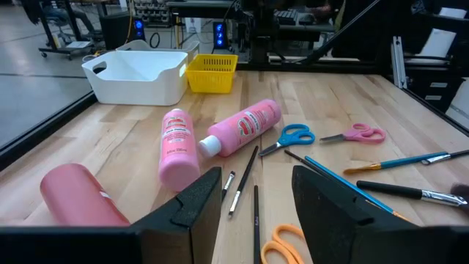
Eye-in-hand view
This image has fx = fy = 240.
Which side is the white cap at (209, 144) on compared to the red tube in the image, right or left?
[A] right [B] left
[A]
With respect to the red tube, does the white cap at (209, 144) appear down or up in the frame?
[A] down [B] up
[B]
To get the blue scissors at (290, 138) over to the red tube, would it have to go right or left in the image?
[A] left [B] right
[A]
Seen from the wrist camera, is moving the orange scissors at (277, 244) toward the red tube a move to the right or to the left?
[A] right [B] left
[B]
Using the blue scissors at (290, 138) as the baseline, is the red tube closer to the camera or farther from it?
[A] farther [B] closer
[B]
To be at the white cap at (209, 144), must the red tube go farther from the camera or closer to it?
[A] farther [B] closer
[A]
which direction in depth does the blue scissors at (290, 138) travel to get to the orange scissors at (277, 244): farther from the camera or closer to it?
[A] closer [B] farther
[A]
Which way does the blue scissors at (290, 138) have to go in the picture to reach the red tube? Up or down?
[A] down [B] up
[A]
